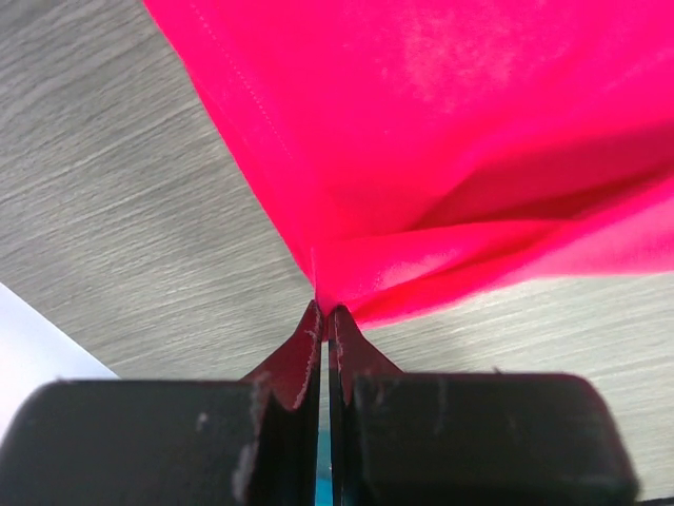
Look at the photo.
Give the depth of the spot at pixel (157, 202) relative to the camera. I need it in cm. 19.8
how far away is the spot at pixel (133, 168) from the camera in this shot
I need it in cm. 18.7
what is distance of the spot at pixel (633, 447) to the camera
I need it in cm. 33.2
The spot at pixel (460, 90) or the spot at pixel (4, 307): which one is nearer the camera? spot at pixel (460, 90)
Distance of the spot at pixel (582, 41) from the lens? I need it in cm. 14.7
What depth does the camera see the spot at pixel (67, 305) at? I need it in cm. 24.4
